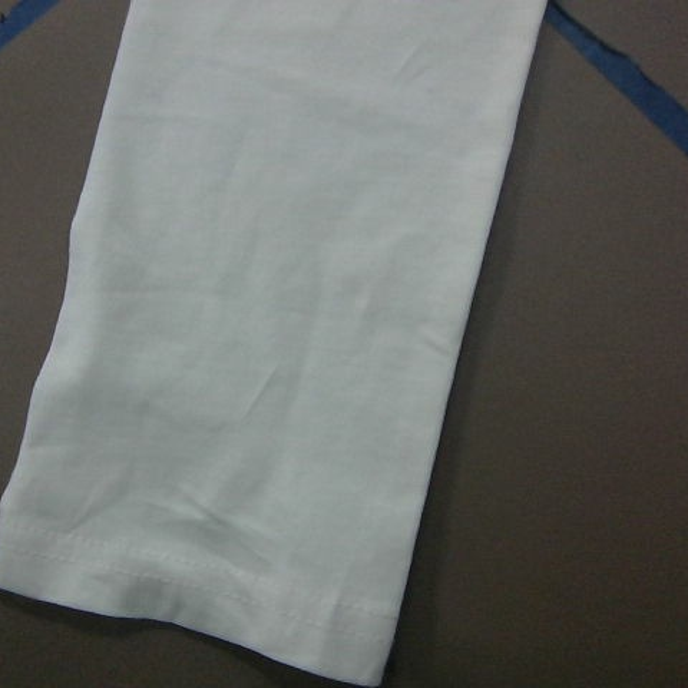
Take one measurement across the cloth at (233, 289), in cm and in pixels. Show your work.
Actual size ≈ 12.0 cm
Endpoints: (71, 251), (458, 344)
Size in pixels = sqrt((458 - 71)^2 + (344 - 251)^2) = 398 px
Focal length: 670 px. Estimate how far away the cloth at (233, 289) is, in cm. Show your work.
Distance from the camera = focal length * actual size / size in pixels = 670 * 12.0 / 398 = 20.2 cm
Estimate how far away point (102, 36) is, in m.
0.219
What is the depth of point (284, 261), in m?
0.198
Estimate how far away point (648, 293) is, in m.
0.188
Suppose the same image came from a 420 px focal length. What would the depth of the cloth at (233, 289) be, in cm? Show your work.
Distance from the camera = focal length * actual size / size in pixels = 420 * 12.0 / 398 = 12.7 cm
